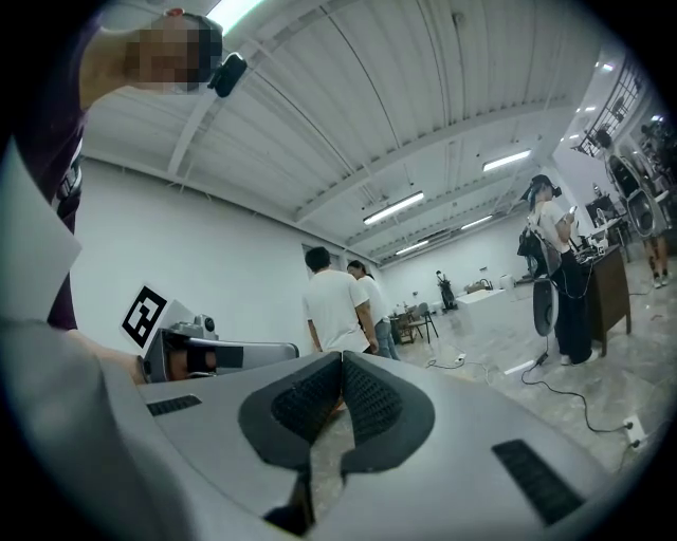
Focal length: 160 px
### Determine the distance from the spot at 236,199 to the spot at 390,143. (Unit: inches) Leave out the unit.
84.1

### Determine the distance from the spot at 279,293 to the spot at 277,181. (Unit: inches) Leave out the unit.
60.9

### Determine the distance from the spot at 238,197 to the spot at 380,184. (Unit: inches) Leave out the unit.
86.4

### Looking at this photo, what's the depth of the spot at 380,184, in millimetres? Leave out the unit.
2509

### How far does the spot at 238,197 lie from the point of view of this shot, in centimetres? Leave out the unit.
169.6

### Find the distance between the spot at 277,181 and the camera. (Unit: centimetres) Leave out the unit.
192.6

